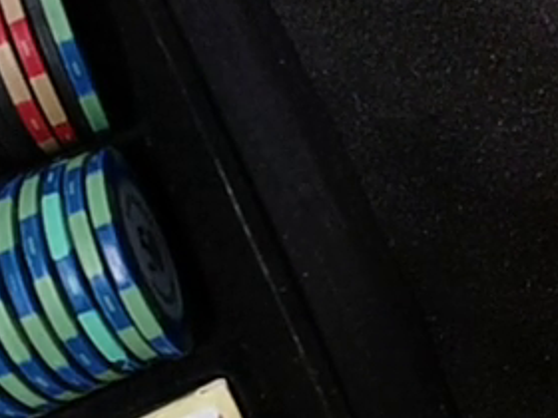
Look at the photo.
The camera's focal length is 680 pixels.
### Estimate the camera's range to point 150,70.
Depth: 0.121 m.

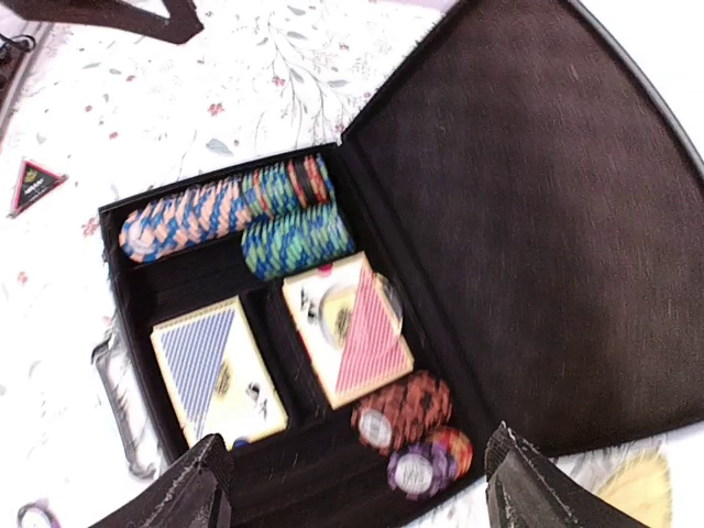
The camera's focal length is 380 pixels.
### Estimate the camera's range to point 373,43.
Depth: 0.421 m.

